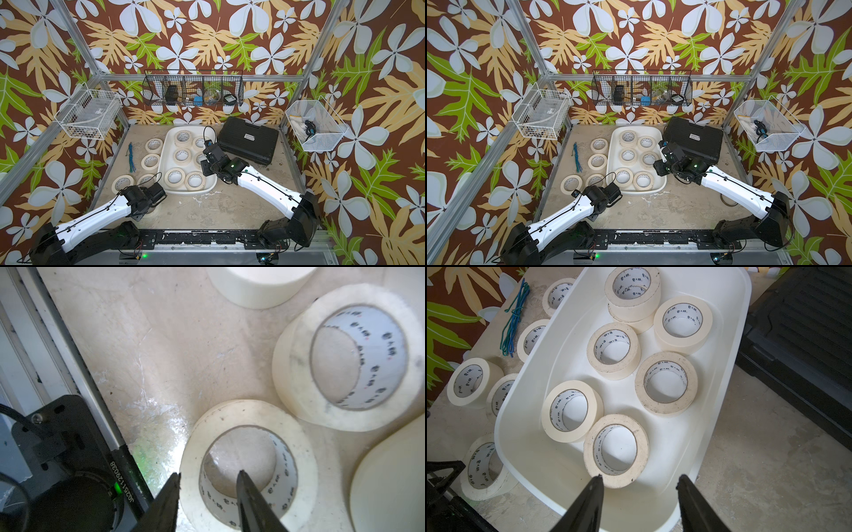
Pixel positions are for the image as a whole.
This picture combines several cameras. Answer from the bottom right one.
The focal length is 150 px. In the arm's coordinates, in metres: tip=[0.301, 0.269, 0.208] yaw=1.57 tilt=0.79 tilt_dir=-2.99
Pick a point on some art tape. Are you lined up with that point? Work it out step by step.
Art tape: at (665, 383)
Spot straight below the gripper: (654, 463)
Error right in the picture ≈ 0.028 m
Error up in the picture ≈ 0.147 m
Picture right, in the arm's axes = (cos(yaw), sin(yaw)) = (cos(1.57), sin(1.57)) = (0.001, 1.000)
Picture up, in the arm's axes = (-sin(yaw), cos(yaw)) = (-1.000, 0.001)
Move = error right × picture right + error up × picture up = 0.028 × (0.001, 1.000) + 0.147 × (-1.000, 0.001) = (-0.147, 0.028) m
Goal = tip + move = (0.301, 0.269) + (-0.147, 0.028) = (0.154, 0.297) m
Length of the move = √((-0.147)² + 0.028²) = 0.150 m
Lined up (within 0.02 m)? 0.150 ≥ 0.02, so no
